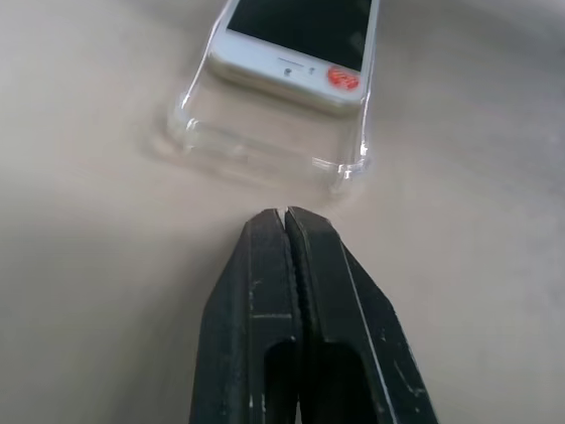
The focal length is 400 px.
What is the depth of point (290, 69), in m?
0.124
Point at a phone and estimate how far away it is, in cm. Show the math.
Location: (293, 38)
Endpoints: (218, 22), (374, 39)
Span in pixels = sqrt((374 - 218)^2 + (39 - 22)^2) = 157 px
Actual span: about 5.5 cm
Distance = focal length * actual span / span in pixels = 400 * 5.5 / 157 = 14.0 cm
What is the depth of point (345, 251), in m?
0.072
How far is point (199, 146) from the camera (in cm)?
11.5
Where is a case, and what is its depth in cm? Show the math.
Location: (260, 135)
Endpoints: (194, 70), (367, 164)
Span in pixels = sqrt((367 - 194)^2 + (164 - 70)^2) = 197 px
Actual span: about 6.2 cm
Distance = focal length * actual span / span in pixels = 400 * 6.2 / 197 = 12.6 cm
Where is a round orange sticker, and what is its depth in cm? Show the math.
Location: (340, 79)
Endpoints: (328, 73), (357, 86)
Span in pixels = sqrt((357 - 328)^2 + (86 - 73)^2) = 32 px
Actual span: about 1.0 cm
Distance = focal length * actual span / span in pixels = 400 * 1.0 / 32 = 12.5 cm
